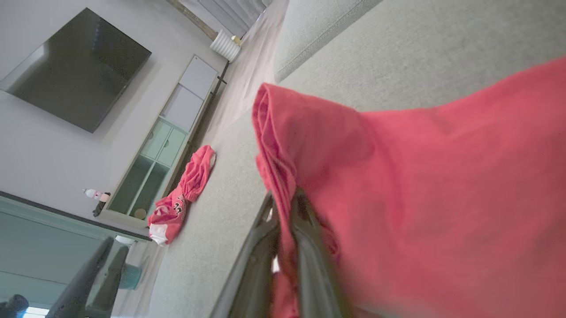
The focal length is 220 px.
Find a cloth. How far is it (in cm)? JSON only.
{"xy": [166, 219], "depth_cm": 41.9}
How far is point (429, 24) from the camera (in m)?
0.172
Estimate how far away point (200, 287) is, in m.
0.287
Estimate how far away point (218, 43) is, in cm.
313.1
